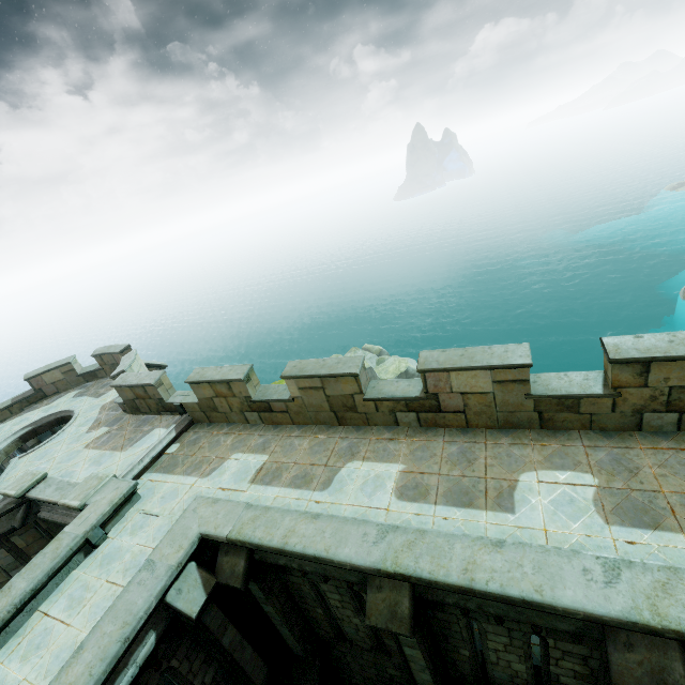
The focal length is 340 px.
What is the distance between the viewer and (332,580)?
274 inches

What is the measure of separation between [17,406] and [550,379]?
23.1 meters

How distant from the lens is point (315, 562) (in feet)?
20.0

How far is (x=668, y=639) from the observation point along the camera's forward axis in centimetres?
405

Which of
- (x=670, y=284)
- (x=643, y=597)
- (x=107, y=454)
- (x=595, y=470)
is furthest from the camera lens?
(x=670, y=284)

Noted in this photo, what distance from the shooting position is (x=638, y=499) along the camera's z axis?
579 cm

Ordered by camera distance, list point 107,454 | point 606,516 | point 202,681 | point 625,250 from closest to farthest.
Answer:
point 606,516 < point 202,681 < point 107,454 < point 625,250

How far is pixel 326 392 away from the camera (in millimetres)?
9234

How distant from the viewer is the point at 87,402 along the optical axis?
52.0 ft

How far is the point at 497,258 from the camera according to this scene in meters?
79.9

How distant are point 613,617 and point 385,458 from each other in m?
4.65

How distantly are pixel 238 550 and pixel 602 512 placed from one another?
666 centimetres

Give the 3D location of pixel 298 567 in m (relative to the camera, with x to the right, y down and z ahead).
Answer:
(-0.85, 4.33, 6.58)

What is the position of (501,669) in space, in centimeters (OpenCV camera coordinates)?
(300, 617, 646)

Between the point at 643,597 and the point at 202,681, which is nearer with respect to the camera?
the point at 643,597

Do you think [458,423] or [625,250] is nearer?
[458,423]

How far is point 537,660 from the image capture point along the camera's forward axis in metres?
7.46

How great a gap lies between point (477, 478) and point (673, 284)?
188 feet

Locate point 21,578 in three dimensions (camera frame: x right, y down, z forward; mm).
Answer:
(-6895, 5076, 7367)

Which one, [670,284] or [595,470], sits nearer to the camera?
[595,470]

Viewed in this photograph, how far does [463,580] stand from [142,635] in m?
5.64

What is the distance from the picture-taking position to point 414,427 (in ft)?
28.9

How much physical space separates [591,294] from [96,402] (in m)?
68.1
